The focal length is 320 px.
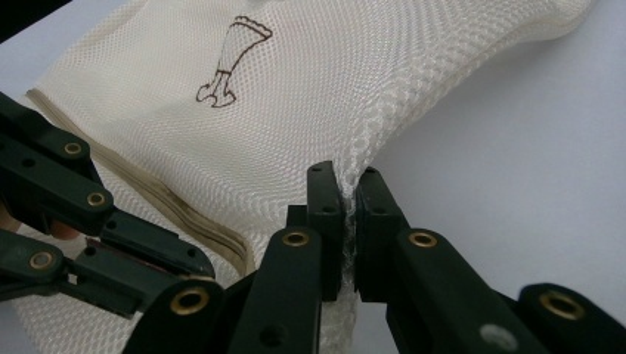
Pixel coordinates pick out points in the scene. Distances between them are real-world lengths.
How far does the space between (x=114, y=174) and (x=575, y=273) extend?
250 millimetres

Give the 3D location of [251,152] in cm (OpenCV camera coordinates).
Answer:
(-3.5, -1.4, 18.8)

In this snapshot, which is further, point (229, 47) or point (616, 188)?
point (229, 47)

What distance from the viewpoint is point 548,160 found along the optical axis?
0.163 metres

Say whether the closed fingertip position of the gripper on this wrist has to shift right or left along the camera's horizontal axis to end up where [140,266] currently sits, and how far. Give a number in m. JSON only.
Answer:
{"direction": "left", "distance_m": 0.065}

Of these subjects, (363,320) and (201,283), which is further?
(363,320)

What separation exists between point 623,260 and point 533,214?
3.5 centimetres

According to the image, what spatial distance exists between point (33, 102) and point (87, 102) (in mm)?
76

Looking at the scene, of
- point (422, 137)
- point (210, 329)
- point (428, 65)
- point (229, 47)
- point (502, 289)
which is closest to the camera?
point (210, 329)

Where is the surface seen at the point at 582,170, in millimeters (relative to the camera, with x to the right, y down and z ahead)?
(133, -3, 157)

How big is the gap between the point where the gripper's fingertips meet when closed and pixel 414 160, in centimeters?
8.2

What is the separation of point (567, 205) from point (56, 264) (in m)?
0.203

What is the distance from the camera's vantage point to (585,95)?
18.0 cm

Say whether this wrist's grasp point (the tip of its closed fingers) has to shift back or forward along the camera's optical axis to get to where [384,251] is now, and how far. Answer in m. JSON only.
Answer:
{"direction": "back", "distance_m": 0.037}

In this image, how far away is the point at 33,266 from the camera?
0.092 metres

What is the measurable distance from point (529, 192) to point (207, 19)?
255 mm

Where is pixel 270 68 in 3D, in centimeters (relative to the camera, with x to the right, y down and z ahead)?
(-2.7, -7.1, 21.2)

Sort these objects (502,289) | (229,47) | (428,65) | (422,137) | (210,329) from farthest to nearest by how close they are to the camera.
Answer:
(229,47), (422,137), (502,289), (428,65), (210,329)

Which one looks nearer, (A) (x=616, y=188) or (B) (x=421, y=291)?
(B) (x=421, y=291)

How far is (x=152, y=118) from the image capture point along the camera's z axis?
0.756 ft

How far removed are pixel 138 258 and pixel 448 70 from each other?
0.121 metres

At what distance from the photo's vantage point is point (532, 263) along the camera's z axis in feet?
0.455

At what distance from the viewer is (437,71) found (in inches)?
4.09

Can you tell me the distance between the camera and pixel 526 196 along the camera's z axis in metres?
0.155

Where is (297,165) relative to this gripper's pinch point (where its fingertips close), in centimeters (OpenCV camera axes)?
(-1.7, -1.2, 5.8)

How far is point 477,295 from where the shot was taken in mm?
53

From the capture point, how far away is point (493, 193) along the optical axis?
15.9 cm
